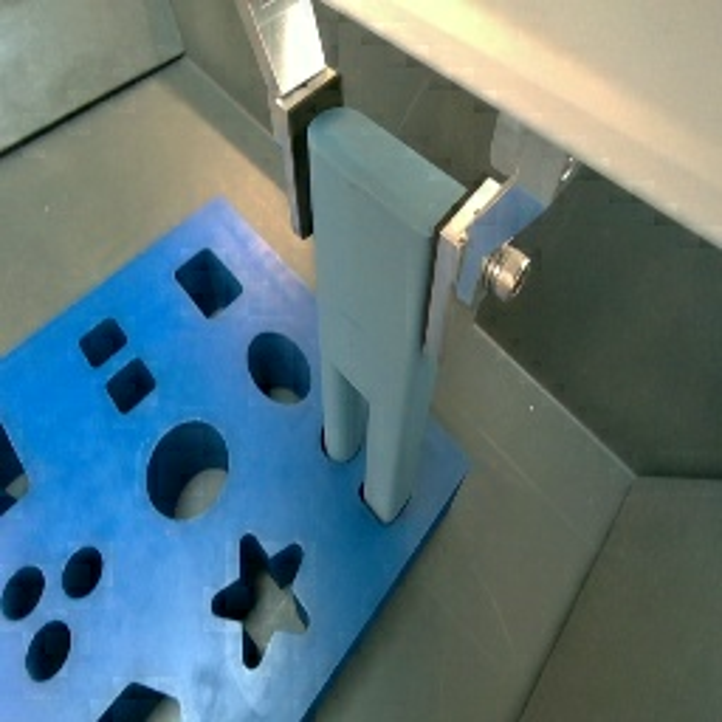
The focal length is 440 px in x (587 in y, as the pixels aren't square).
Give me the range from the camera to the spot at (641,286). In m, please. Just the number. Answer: 0.253
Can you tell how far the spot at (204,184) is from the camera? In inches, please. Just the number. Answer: 15.8
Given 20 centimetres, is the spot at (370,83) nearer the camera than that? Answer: No
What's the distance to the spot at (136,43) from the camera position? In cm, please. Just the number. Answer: 46.1
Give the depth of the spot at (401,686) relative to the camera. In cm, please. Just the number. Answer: 23.9
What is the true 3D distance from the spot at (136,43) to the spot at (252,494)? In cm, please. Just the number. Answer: 42.1
